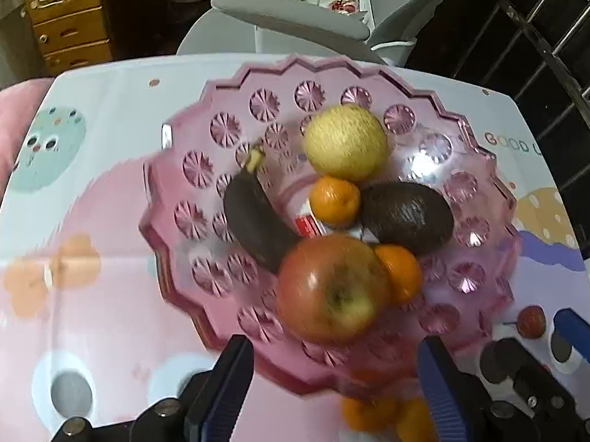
In a mirrored copy of this image, which would be further right, the dark round fruit @ [530, 320] or the yellow round fruit @ [347, 143]?
the yellow round fruit
After turning the picture upside down, would the avocado @ [410, 215] end up nearer the bottom edge than the apple @ [334, 287]?
yes
If the dark round fruit @ [530, 320] tows the apple @ [334, 287] behind it, which way is the pair heading in the image, left or right?
right
If you index the photo as a matrix with rows counted from the top, does the apple @ [334, 287] sit in an earlier row than the avocado @ [410, 215]?
no
If the two objects were slid sideways until they lined up along the camera's line of sight, which would block the other from view, the dark round fruit @ [530, 320] or the apple @ [334, 287]?
the apple
